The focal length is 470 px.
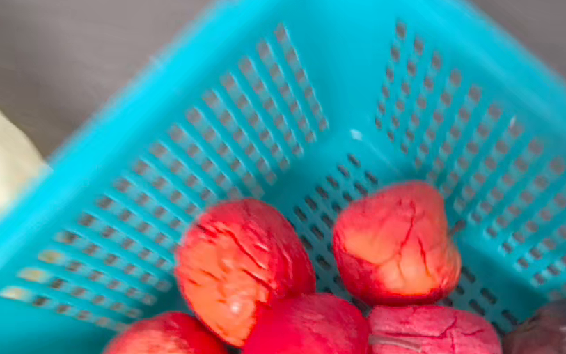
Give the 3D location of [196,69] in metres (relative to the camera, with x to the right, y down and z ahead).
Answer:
(-0.034, -0.041, 0.203)

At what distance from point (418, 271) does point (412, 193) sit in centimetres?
3.6

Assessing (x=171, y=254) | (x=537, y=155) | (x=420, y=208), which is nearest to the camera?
(x=537, y=155)

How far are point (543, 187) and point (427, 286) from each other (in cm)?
6.3

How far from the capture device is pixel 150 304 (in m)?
0.265

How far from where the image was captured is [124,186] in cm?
21.2

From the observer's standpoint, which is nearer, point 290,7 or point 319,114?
point 290,7

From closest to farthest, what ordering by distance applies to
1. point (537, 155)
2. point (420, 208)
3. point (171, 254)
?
point (537, 155) → point (420, 208) → point (171, 254)

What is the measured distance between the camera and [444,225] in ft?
0.692

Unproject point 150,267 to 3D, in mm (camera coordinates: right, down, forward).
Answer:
(-68, 45, 250)

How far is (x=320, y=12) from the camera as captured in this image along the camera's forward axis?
22.1cm

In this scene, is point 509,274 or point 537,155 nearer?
point 537,155

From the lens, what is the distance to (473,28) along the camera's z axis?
18.0cm

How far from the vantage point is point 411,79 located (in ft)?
0.710

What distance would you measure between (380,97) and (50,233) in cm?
16.6

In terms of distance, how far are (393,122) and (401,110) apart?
14 mm

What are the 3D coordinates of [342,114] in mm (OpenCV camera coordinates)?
(36, -33, 277)

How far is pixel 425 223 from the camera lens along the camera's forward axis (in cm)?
20.6

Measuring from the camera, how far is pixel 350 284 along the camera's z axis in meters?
0.221

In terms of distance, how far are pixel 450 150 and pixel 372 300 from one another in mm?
79

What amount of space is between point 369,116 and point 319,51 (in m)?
0.053

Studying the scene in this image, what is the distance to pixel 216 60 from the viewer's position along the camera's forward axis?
0.675 feet

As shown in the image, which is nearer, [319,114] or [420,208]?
[420,208]
